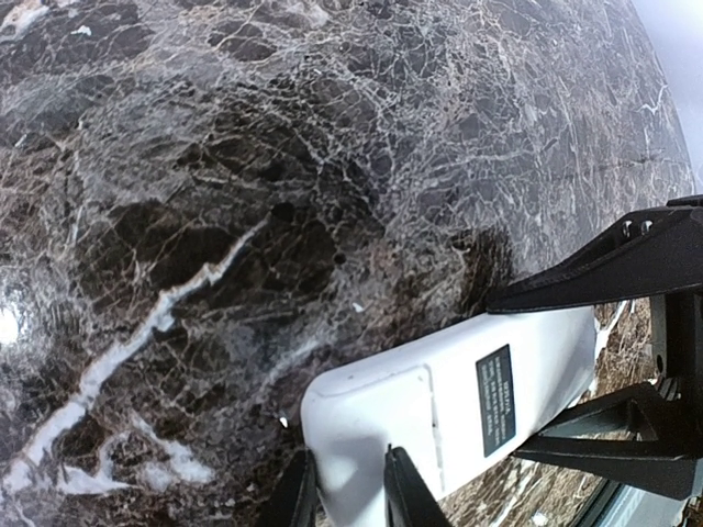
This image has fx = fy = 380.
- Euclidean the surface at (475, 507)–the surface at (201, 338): 13.3 cm
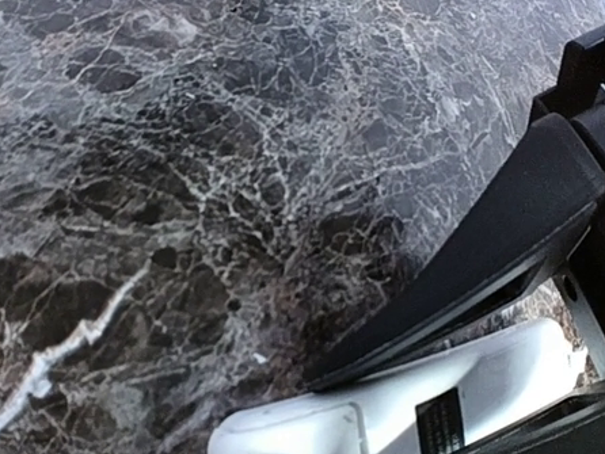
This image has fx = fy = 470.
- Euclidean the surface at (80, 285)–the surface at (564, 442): 10.4 cm
